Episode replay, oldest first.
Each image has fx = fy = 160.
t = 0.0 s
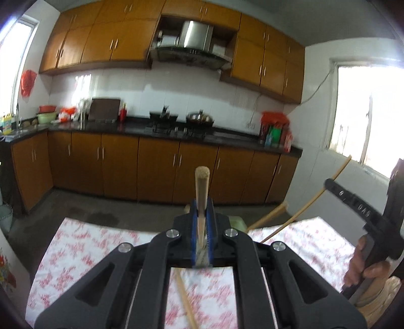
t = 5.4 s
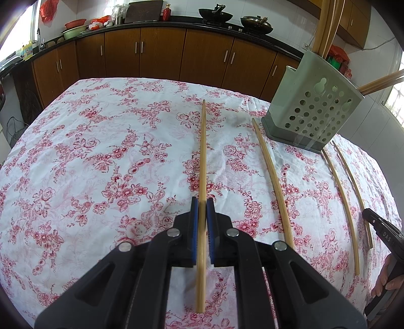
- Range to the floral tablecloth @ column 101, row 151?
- 14 centimeters.
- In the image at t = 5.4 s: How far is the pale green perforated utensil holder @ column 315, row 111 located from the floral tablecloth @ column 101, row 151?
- 28 centimeters.
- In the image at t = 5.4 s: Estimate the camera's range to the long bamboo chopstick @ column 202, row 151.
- 17 centimeters.
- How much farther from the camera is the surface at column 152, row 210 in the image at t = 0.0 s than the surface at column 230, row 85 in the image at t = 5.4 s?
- 26 centimeters.
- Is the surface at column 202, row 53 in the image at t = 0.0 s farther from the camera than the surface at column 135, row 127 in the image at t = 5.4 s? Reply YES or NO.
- YES.
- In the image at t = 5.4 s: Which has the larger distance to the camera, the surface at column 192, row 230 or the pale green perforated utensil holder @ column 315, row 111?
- The pale green perforated utensil holder @ column 315, row 111.
